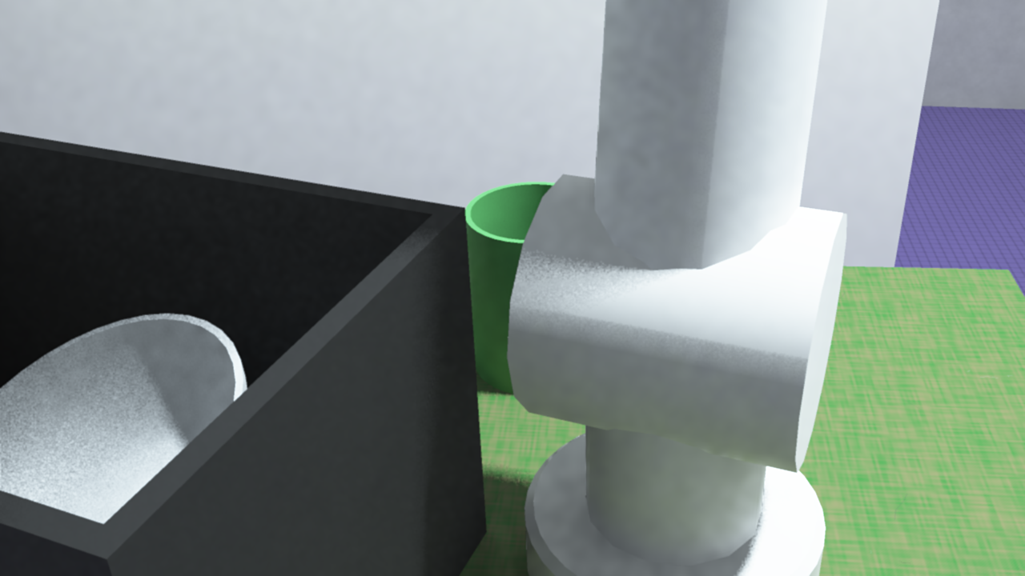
Where along the depth axis is point <593, 145>, counting from the camera? Roughly is fine.
Depth: 40 in.
Estimate depth: point <440, 455>. Roughly is fine.
I'd estimate 17 in.
Determine the distance from point <593, 145> to point <602, 354>. Roughly is fine.
Roughly 26 in in a straight line.
how far away is point <412, 363> from the camera in this shot
Roughly is fine.
Somewhere near 15 in.
Depth of point <602, 354> from the viewer? Roughly is fine.
It's roughly 15 in from the lens.
Please report how much more distance separates the camera from point <134, 341> than from point <622, 356>. Roughly is fine.
3 in, approximately.
Camera distance of point <1010, 547>? Roughly is fine.
The camera is 19 in from point <1010, 547>.
